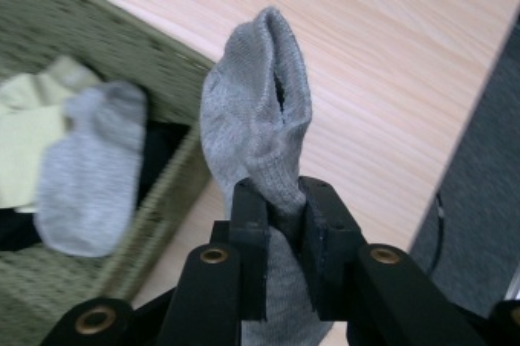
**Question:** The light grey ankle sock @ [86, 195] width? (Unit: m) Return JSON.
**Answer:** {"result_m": 0.07}

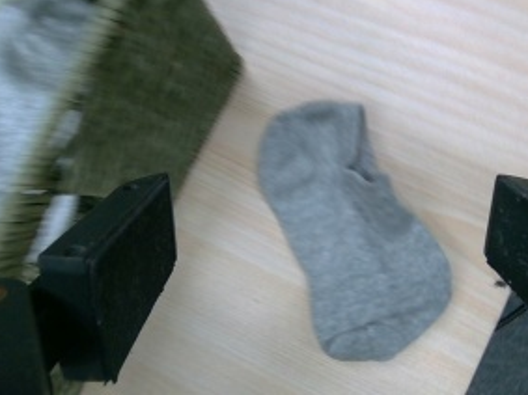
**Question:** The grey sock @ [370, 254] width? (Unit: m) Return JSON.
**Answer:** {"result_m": 0.07}

